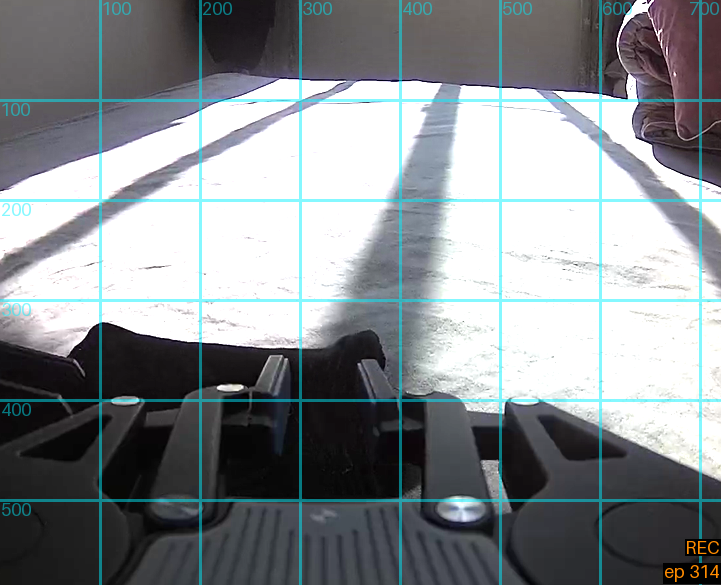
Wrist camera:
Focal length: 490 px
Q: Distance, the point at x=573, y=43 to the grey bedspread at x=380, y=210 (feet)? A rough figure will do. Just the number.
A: 7
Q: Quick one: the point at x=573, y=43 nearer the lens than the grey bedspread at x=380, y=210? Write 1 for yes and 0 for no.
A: 0
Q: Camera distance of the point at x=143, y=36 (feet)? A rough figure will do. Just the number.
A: 6
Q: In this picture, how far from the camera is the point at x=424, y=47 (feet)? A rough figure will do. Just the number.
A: 8
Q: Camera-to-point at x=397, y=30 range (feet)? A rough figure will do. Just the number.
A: 8
